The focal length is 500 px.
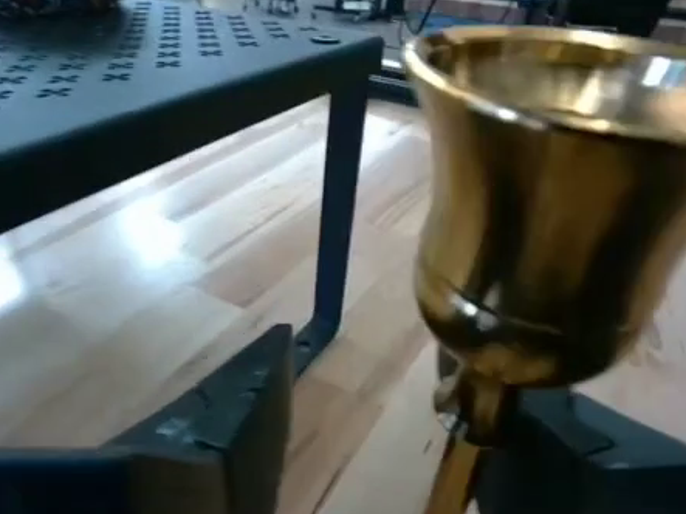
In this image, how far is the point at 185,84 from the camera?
0.12 m

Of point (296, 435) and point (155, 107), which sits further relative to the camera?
point (296, 435)

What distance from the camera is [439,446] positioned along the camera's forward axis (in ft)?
0.67

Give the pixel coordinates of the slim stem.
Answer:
(457, 476)

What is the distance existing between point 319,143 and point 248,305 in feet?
0.82

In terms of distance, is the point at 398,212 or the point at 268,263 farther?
the point at 398,212

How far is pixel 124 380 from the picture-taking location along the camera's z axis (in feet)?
0.71

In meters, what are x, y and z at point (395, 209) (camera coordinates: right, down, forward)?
(0.038, -0.034, 0.374)

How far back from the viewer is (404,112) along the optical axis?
1.888 feet

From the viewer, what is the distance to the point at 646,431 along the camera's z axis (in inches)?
2.47

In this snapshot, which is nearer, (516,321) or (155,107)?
(516,321)

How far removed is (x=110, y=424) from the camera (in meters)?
0.20

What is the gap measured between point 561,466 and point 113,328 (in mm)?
230

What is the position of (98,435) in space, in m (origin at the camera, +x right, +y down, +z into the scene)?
(-0.097, 0.071, 0.191)

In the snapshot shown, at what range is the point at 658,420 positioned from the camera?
225 millimetres

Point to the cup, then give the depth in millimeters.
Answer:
(584, 220), 56 millimeters

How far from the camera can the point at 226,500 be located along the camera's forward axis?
0.06m

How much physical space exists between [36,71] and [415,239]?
9.98 inches

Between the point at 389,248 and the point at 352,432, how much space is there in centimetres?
14.9
